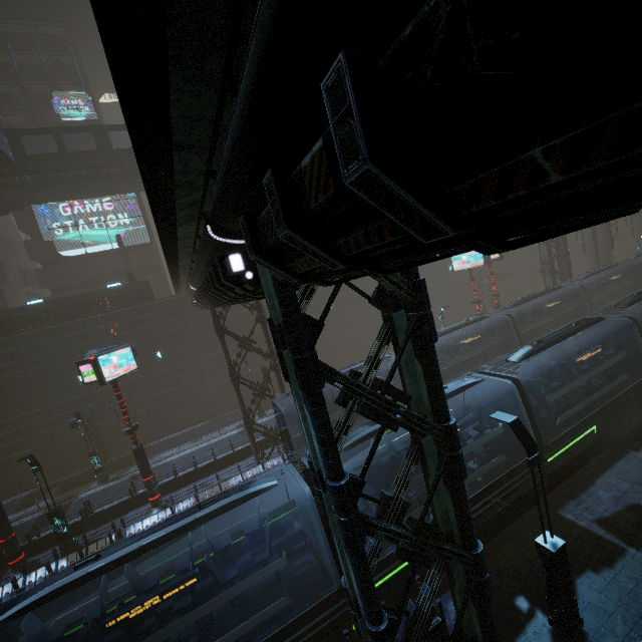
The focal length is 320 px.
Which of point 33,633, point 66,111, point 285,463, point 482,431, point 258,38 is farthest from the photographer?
point 66,111

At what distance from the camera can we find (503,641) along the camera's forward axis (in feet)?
27.2

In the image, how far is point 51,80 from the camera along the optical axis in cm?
3478

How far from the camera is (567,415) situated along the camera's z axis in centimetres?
1273

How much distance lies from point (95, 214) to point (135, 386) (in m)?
20.8

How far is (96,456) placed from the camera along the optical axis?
23188 millimetres

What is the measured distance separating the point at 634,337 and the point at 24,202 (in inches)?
1740

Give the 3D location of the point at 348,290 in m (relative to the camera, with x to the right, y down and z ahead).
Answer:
(3.12, -3.46, 36.31)

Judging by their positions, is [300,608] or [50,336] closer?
[300,608]

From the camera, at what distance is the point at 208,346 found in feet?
99.9

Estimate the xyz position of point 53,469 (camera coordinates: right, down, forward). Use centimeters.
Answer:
(-2158, 1202, 2591)

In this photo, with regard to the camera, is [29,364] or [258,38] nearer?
[258,38]

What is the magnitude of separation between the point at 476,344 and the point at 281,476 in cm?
1533

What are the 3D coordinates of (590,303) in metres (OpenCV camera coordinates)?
(20.61, -1.34, 24.56)

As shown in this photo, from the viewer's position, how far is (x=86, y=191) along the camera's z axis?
95.9ft

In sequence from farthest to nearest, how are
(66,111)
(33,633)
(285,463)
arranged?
1. (66,111)
2. (285,463)
3. (33,633)

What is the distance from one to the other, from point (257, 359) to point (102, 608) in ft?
80.4

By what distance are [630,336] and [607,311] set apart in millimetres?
13054

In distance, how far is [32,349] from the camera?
25078mm

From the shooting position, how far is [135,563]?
1509 centimetres

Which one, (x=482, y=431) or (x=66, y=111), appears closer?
(x=482, y=431)

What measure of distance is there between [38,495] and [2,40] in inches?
1741

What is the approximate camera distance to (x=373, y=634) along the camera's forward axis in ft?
19.5
